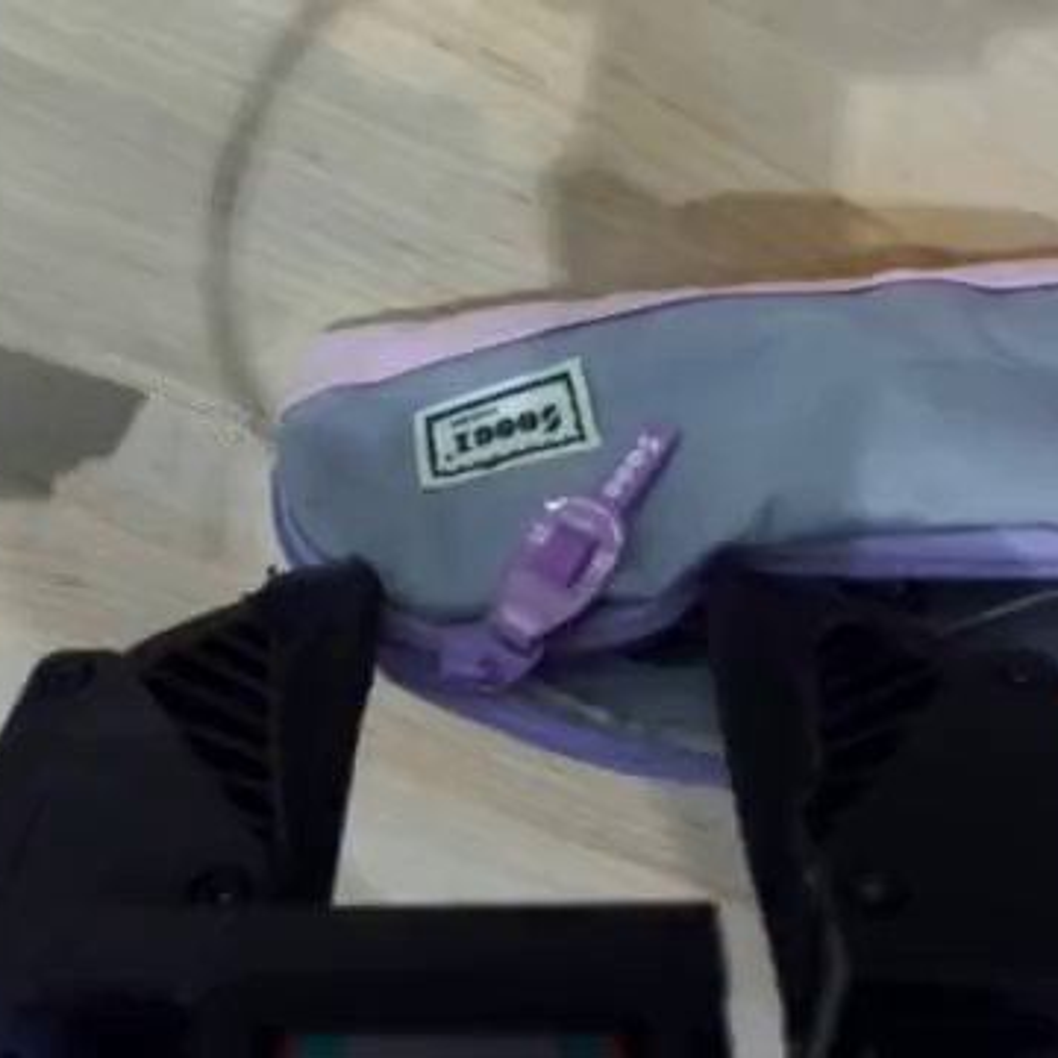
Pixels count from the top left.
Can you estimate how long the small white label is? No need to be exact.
Maybe 4 centimetres.

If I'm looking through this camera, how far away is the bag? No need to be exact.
Approximately 21 centimetres.

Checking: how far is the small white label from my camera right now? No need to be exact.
23 centimetres from the camera.

